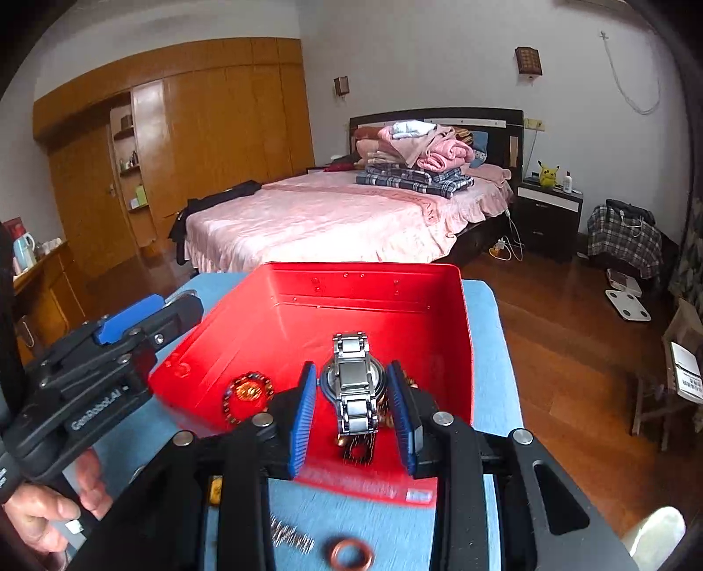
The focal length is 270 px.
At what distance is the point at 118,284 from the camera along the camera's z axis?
2071 mm

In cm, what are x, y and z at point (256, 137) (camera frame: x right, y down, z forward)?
(-120.0, -204.0, 281.5)

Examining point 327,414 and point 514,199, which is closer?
point 327,414

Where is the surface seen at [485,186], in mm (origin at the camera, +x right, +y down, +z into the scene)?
(848, -715, 1452)

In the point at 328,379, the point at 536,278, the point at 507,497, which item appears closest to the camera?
the point at 507,497

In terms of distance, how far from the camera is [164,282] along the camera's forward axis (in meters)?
2.003

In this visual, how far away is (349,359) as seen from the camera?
11.8 cm

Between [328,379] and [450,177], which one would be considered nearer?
[328,379]

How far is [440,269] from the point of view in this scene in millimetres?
285

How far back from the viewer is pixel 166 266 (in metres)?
2.338

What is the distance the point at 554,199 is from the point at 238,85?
3496mm

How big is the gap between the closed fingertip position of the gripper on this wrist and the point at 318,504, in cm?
11.6

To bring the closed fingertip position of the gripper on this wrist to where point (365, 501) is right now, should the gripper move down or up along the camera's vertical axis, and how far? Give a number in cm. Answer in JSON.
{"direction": "down", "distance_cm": 10.6}

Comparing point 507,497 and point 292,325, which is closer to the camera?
point 507,497

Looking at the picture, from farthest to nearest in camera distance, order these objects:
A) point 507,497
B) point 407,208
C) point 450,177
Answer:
point 450,177, point 407,208, point 507,497

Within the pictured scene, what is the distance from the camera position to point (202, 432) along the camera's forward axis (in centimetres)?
17.1

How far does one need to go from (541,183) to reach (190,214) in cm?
238.2

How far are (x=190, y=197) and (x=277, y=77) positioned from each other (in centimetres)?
195.9

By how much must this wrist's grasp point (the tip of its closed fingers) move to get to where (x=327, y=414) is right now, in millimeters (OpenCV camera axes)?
(-22, 64, 91)

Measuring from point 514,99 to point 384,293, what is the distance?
2.261 metres

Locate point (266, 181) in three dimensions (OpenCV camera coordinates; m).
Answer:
(-1.107, -1.548, 3.178)

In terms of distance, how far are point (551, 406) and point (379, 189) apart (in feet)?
3.945

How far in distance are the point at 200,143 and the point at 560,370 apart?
3.635 m

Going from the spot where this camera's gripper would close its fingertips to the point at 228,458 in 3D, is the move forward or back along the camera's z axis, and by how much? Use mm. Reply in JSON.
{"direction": "back", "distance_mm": 71}

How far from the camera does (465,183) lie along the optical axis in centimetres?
120.0

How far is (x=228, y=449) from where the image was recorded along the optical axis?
6.1 centimetres

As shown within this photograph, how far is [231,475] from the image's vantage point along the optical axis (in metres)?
0.052
